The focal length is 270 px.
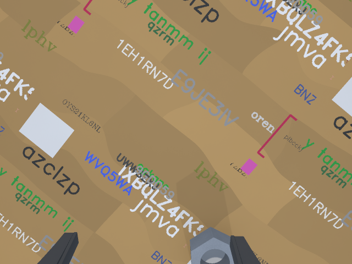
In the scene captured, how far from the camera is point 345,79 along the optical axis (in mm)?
195

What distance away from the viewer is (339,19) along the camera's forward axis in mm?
191

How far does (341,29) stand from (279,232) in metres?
0.150

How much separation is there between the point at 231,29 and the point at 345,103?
0.096 meters

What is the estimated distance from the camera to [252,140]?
7.81 inches

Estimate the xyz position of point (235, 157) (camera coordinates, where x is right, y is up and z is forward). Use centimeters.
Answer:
(4.3, -1.9, 20.0)

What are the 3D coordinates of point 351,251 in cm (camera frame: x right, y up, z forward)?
(12.9, -8.8, 20.5)

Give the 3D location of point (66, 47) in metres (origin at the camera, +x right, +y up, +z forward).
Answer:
(-0.078, 0.061, 0.193)

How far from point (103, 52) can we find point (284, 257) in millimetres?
201

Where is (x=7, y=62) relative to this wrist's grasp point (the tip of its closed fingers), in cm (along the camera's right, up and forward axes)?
(-11.3, 9.5, 7.9)

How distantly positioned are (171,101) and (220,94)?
0.035 metres

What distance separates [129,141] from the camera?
0.652ft

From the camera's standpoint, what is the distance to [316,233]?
0.671 feet

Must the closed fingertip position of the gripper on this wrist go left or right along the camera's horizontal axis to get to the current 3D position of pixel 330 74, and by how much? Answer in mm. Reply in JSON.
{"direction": "right", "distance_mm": 117}

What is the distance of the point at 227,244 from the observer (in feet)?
0.615

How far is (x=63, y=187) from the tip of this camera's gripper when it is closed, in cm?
11.5

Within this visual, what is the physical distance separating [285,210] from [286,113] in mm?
71

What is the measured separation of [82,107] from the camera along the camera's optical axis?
0.645 feet

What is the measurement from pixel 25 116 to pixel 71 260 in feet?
0.376

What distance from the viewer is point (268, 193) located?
0.202 metres

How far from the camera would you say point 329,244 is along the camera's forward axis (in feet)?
0.673
